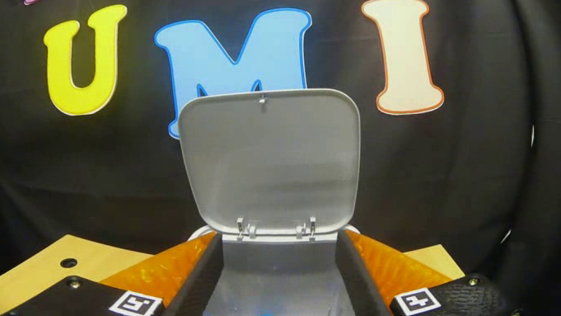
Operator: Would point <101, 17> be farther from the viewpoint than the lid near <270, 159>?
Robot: Yes
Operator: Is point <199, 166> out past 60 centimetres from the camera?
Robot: No
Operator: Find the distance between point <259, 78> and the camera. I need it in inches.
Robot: 20.3 inches
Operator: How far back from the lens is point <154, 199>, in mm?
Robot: 609 millimetres
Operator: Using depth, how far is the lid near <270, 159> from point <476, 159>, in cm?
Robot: 57.8 centimetres
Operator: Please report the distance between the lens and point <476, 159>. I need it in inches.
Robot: 21.5 inches
